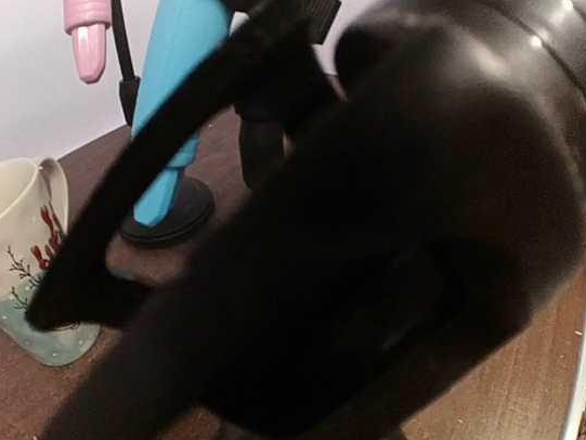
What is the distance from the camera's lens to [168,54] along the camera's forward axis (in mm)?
128

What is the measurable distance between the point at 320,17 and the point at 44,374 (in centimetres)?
30.9

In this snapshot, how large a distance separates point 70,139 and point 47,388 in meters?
0.465

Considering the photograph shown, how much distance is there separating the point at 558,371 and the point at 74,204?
52.8cm

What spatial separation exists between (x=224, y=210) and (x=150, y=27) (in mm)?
447

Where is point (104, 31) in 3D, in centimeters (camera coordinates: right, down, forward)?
(-11.8, -11.6, 18.6)

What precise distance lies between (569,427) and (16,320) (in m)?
0.375

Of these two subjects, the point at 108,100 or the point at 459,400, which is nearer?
the point at 459,400

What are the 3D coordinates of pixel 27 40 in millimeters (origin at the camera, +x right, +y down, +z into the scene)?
(-413, -275, 416)

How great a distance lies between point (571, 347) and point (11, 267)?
39.4 cm

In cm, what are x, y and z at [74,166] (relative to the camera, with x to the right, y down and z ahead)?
(-33.1, -8.0, 48.1)

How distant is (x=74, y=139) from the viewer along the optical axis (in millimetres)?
546

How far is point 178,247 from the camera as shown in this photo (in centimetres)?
33.5

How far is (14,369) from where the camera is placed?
0.225 metres

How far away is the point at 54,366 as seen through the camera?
230 millimetres

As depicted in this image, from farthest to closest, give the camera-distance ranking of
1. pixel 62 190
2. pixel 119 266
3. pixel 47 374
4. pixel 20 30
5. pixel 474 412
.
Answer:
1. pixel 20 30
2. pixel 119 266
3. pixel 62 190
4. pixel 47 374
5. pixel 474 412

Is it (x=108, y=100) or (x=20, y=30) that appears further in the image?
(x=108, y=100)

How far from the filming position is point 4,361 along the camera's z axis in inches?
9.02

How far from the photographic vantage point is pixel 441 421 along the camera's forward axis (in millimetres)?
194

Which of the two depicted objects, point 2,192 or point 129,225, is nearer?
point 2,192

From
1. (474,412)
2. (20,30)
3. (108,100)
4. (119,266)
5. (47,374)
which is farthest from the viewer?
(108,100)

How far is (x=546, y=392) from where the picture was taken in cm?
19.5

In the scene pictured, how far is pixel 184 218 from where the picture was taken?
0.347 metres
